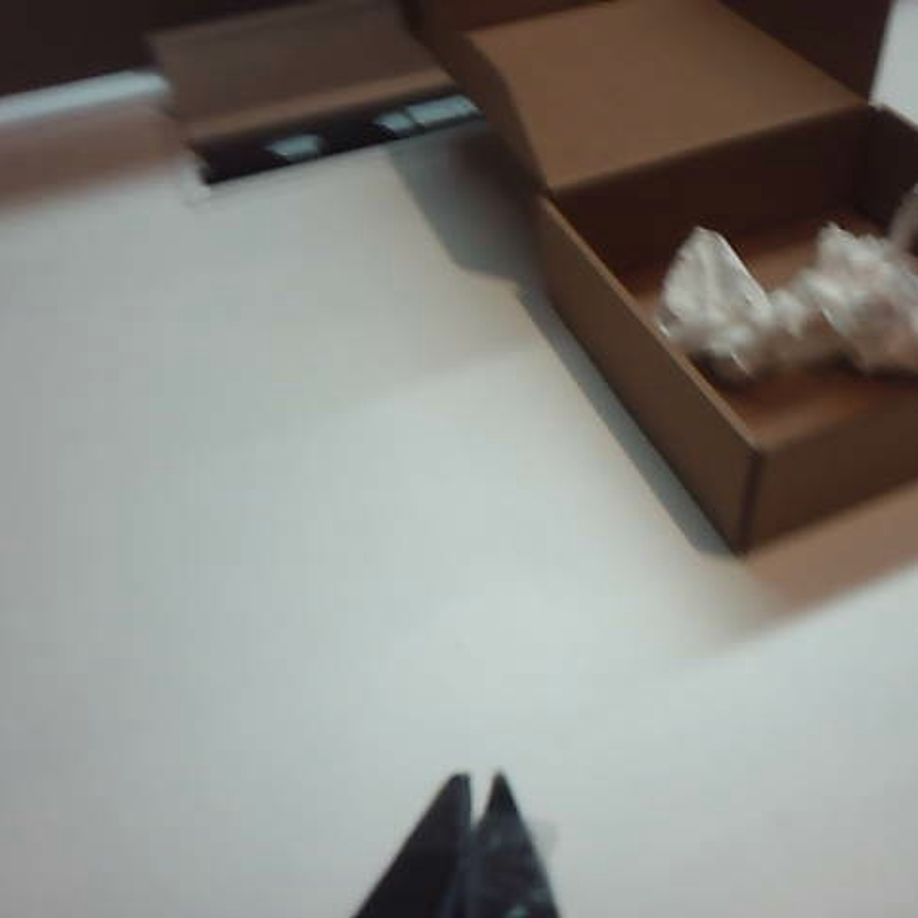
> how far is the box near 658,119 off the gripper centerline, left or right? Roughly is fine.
6 centimetres right
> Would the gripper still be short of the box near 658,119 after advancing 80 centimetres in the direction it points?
no
